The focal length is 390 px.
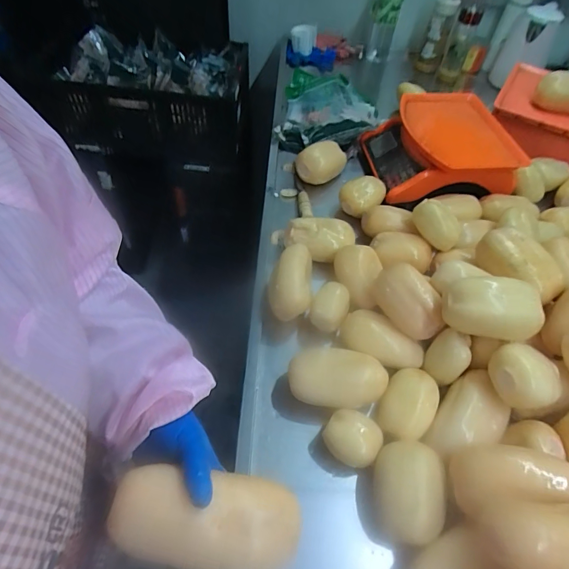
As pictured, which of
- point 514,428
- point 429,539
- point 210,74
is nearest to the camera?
point 429,539

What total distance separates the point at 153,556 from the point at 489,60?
5.055ft

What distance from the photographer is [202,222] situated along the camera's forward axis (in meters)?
1.377

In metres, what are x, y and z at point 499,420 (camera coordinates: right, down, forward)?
(0.279, 0.176, 0.501)

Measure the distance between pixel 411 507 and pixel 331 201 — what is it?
2.014ft

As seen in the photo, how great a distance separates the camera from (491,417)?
500 millimetres

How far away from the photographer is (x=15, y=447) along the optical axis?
0.710ft

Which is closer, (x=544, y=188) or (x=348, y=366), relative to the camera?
(x=348, y=366)

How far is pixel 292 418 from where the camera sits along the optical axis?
58.6 centimetres

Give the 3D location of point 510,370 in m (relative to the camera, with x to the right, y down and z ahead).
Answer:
(0.278, 0.106, 0.476)

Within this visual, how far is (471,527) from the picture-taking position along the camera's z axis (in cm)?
43.2

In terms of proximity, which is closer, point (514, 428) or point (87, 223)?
point (87, 223)

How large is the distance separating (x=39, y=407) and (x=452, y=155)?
3.623ft

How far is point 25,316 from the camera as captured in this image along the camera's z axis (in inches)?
9.23

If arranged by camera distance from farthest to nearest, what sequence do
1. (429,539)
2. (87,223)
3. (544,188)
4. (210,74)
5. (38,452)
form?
(210,74) → (544,188) → (429,539) → (87,223) → (38,452)

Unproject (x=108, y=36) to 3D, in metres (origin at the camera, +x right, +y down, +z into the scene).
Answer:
(-0.490, -0.690, 1.096)

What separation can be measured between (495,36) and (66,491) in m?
1.527

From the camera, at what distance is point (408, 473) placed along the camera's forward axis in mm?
448

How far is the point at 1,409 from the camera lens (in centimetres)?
20.8

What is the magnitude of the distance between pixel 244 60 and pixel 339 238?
810 millimetres

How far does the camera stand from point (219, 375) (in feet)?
4.709

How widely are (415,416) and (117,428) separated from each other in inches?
14.11
